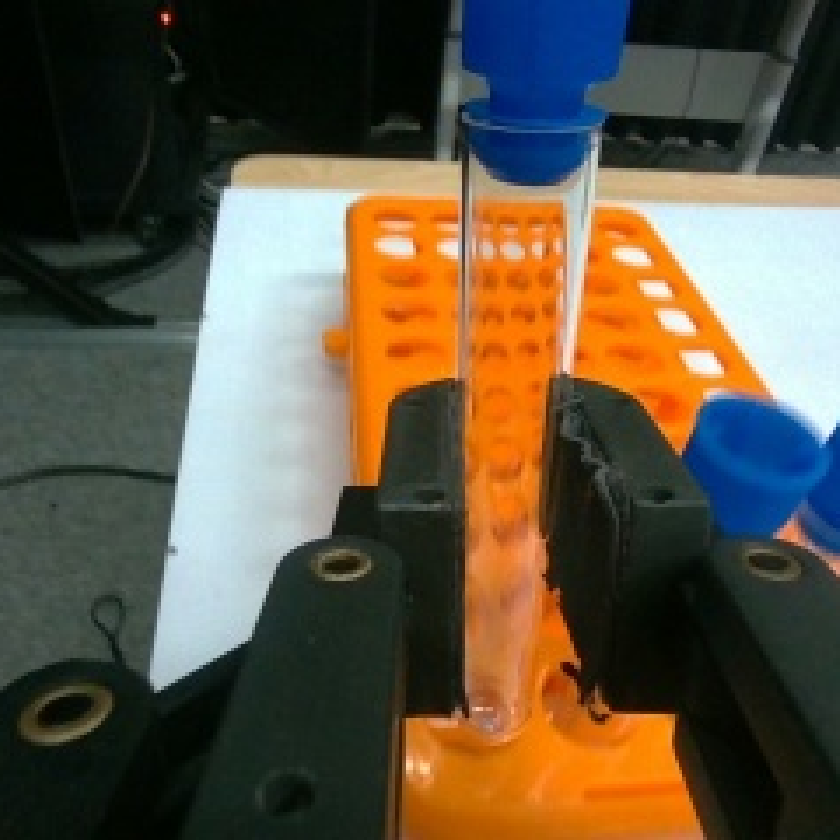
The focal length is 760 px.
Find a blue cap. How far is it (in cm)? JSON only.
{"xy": [754, 453], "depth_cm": 8.9}
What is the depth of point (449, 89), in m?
1.645
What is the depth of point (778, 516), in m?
0.080
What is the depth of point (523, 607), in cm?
9.6
